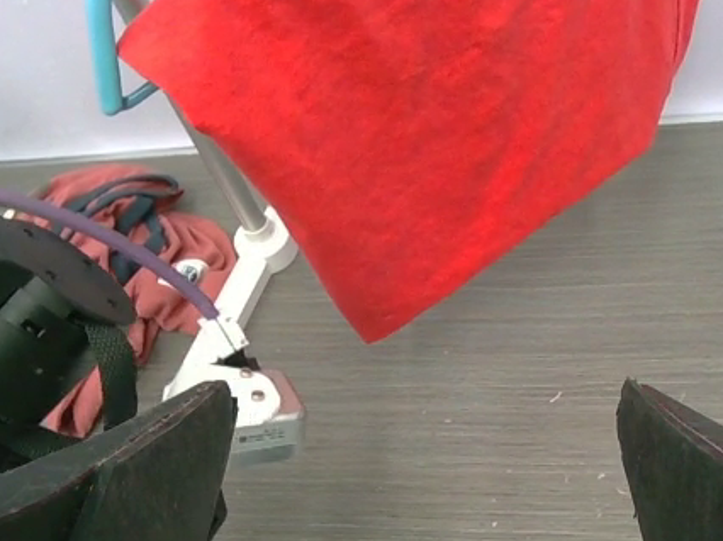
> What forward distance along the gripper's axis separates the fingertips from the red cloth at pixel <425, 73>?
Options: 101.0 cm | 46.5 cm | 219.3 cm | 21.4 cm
21.4 cm
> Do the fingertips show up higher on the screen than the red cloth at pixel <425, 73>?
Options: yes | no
no
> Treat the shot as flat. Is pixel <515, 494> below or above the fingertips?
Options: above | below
below
